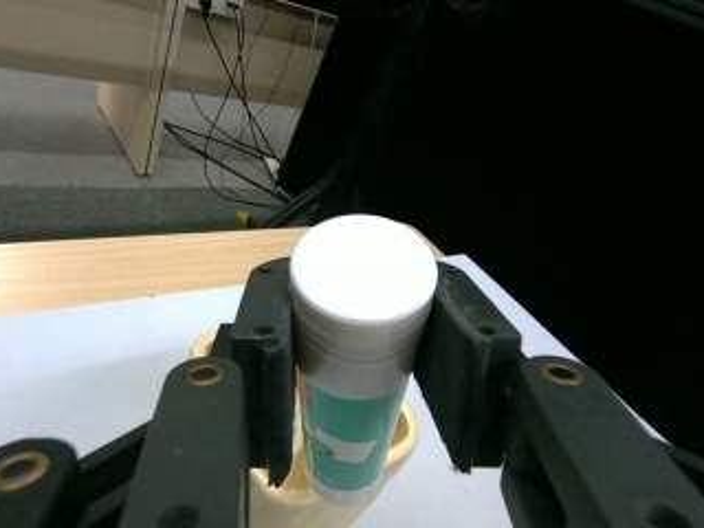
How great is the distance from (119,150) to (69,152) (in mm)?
188

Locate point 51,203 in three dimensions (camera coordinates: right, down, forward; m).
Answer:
(-0.915, -0.185, 1.384)

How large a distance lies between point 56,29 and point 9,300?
1.298 meters

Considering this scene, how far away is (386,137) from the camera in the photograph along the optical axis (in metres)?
1.321

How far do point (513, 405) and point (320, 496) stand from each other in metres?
0.104

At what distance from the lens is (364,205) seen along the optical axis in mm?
1449

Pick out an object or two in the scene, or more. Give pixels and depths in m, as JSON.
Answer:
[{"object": "glue stick", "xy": [355, 364], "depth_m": 0.089}]

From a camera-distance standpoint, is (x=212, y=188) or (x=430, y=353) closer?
(x=430, y=353)

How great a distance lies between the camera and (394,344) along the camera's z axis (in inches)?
3.44

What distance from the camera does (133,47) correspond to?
140.0 cm

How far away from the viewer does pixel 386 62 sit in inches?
47.86

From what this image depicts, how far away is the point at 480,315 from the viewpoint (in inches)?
3.24

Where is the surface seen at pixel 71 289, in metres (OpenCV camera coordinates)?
(-0.218, 0.020, 0.354)

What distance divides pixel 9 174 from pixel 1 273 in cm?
136.4

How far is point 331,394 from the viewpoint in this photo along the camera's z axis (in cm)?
9.7

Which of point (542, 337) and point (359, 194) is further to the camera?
point (359, 194)

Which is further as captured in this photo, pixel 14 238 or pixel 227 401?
pixel 14 238

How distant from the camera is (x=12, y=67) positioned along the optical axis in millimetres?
1266
